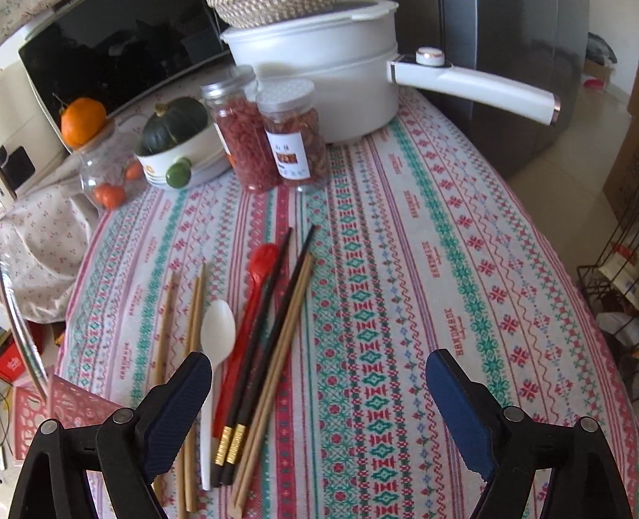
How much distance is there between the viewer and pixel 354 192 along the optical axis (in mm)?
316

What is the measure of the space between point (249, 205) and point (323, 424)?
25.3 cm

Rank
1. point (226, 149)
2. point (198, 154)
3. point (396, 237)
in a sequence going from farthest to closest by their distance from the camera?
1. point (198, 154)
2. point (226, 149)
3. point (396, 237)

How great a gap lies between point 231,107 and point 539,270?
0.340m

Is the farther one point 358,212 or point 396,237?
point 358,212

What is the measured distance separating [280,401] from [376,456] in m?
0.082

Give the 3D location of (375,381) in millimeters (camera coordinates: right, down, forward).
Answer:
(40, 83, 199)

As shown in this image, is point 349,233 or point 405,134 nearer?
point 349,233

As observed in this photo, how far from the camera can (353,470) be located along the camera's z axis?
0.537ft

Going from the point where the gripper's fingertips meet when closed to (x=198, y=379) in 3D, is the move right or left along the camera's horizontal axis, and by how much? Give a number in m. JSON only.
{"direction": "left", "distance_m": 0.049}

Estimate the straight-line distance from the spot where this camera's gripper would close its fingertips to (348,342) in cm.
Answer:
9.7

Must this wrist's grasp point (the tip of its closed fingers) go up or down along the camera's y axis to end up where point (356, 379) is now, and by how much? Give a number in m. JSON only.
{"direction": "down", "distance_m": 0.046}

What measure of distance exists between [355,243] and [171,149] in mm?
251

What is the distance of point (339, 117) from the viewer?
0.324 metres

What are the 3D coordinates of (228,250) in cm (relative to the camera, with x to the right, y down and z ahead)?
(-9.7, -1.9, 29.8)

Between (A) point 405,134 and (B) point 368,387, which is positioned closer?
(B) point 368,387

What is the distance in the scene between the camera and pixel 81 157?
0.320 m

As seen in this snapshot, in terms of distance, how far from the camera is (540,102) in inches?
8.54

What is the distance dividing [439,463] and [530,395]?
3.36 inches

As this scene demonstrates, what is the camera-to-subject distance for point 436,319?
8.56 inches

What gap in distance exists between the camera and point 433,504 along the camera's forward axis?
0.136 metres

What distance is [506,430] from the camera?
2.38 inches

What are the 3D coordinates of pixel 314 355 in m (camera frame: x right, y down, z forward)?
(-0.005, 0.067, 0.220)

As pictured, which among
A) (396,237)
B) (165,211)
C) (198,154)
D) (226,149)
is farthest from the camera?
(165,211)

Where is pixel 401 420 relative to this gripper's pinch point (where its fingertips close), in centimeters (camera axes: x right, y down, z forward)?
(5.5, 7.0, 4.9)

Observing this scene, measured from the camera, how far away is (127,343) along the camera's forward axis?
0.827 feet

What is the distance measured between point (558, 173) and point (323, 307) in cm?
104.6
